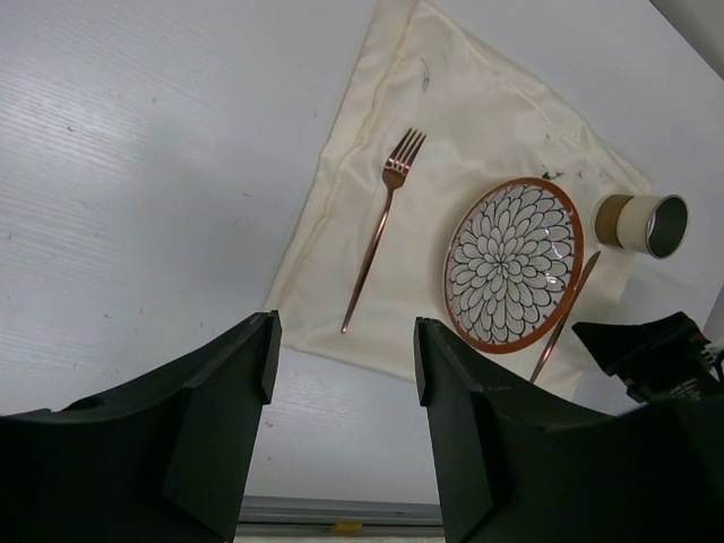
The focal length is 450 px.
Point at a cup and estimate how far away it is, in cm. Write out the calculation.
Pixel: (647, 225)
Edges: (640, 251), (641, 195)
Span in the image = sqrt((641 - 640)**2 + (251 - 195)**2) = 56 px
Actual span ~ 6.7 cm
Depth = focal length * actual span / span in the image = 450 * 6.7 / 56 = 53.8 cm
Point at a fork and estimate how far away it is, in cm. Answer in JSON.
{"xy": [396, 170], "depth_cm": 43.8}
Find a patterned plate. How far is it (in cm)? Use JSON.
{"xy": [514, 260], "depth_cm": 53.4}
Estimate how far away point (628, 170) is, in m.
0.581
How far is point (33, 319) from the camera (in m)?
0.348
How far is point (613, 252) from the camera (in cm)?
60.9
